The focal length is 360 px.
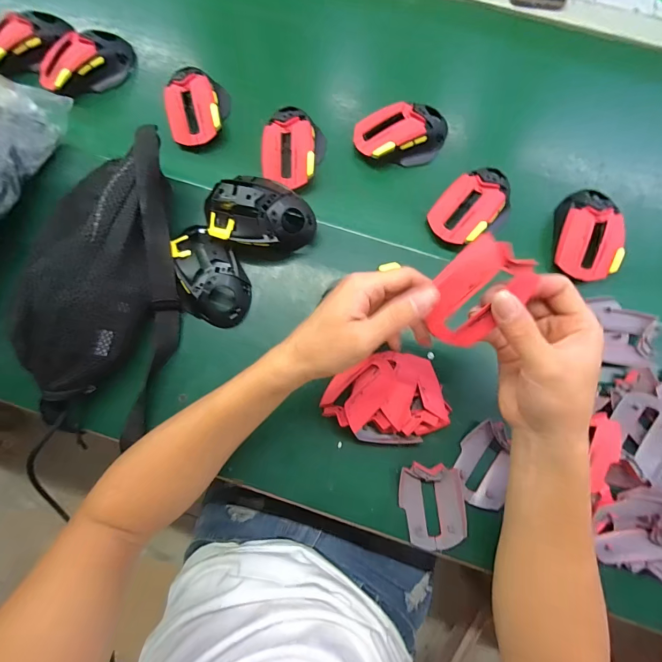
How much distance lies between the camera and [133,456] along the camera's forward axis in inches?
11.97

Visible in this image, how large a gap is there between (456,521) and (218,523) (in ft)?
0.946

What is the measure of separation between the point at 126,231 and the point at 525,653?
0.508m

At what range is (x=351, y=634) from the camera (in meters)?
0.359

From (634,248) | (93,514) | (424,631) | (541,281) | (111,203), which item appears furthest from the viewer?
(424,631)

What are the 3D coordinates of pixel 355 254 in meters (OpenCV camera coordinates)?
(0.029, -0.091, 0.423)

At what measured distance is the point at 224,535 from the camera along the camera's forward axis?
0.445 m

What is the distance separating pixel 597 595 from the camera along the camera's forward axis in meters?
0.285

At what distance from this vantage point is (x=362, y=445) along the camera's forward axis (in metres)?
0.373

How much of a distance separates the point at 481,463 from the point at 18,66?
72.6 cm

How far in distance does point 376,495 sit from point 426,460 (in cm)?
6.2

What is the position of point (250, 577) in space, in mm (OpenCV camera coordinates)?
(-86, 266, 388)

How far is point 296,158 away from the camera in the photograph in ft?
1.363

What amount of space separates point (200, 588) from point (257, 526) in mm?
85

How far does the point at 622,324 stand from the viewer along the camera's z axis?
0.387m

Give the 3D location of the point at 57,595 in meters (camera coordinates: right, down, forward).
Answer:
(-0.179, 0.173, 0.235)

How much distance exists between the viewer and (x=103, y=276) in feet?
1.127

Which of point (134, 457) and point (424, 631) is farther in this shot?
point (424, 631)

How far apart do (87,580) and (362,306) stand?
27.2cm

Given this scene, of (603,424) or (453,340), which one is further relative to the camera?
(603,424)

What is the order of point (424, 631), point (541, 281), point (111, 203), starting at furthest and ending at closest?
1. point (424, 631)
2. point (111, 203)
3. point (541, 281)

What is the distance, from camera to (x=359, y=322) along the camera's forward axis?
256mm

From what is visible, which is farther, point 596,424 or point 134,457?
point 596,424
